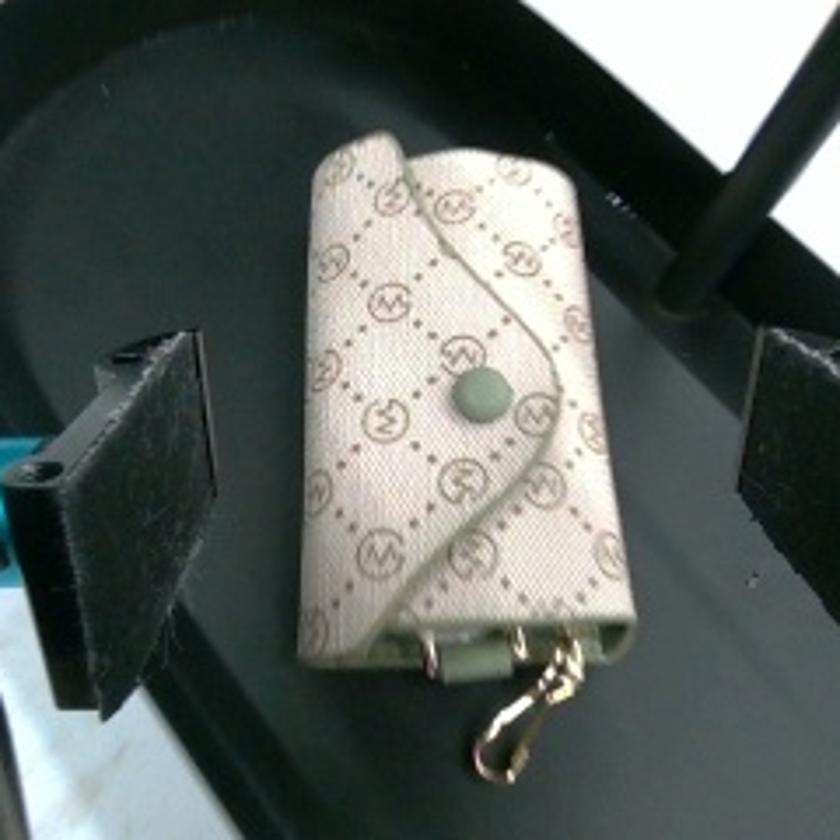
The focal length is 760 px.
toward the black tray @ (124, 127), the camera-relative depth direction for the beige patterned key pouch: farther
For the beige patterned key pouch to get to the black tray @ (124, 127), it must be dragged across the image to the left.
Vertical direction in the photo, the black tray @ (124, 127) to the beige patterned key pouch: down.
